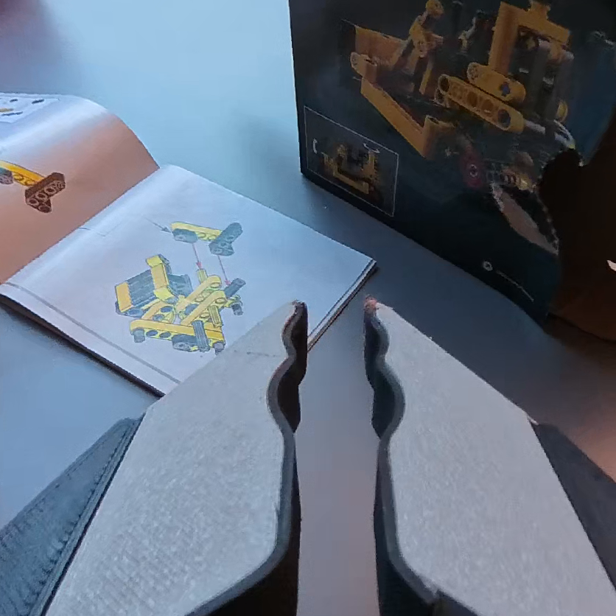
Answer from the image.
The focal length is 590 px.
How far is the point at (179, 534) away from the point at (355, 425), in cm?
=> 13.2 centimeters
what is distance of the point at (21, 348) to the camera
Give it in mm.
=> About 226 millimeters.
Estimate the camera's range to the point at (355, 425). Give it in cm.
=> That's 20.1 centimeters.
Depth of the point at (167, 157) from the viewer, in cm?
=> Roughly 30.9 centimeters.
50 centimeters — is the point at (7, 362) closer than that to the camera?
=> yes
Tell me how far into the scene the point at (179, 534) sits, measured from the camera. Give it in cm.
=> Somewhere near 7.4 centimeters.
